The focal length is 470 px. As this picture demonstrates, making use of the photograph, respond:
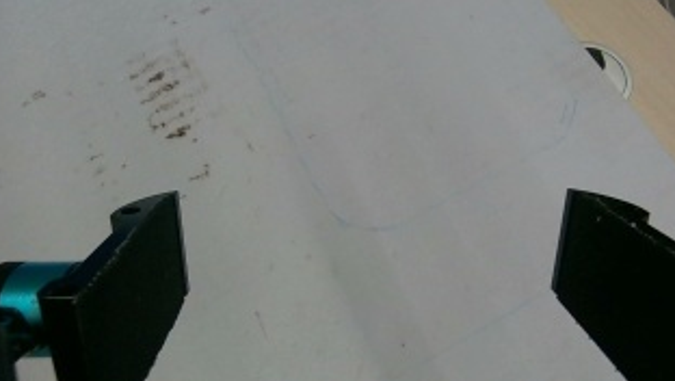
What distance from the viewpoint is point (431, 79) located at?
30.8 cm

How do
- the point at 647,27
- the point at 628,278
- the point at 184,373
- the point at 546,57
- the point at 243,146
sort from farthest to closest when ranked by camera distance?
1. the point at 647,27
2. the point at 546,57
3. the point at 243,146
4. the point at 184,373
5. the point at 628,278

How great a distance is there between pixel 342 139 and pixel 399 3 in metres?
0.111

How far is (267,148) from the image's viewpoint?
0.292 meters

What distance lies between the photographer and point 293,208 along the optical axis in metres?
0.280

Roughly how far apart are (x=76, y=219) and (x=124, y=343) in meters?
0.239

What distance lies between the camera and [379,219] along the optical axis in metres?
0.278

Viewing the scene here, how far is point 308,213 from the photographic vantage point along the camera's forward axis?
279 mm

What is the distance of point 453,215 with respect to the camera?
0.917ft

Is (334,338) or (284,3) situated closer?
(334,338)

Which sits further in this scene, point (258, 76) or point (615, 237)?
point (258, 76)

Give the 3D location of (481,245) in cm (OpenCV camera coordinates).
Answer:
(8.2, 3.2, 27.4)

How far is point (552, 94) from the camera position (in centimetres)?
30.5

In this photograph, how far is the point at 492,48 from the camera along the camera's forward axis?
316 millimetres

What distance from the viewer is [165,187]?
0.284 m

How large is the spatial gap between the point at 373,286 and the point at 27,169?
228 mm

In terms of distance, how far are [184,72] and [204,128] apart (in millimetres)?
45

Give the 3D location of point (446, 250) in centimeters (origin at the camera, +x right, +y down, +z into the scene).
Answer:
(6.3, 3.4, 27.3)

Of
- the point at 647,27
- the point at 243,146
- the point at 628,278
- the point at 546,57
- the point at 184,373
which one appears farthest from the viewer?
the point at 647,27

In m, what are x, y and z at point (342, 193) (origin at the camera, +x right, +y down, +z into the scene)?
(0.003, 0.002, 0.283)

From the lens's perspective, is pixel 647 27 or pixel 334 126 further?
pixel 647 27

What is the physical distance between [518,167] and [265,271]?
0.164 metres

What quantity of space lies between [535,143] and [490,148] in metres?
0.028
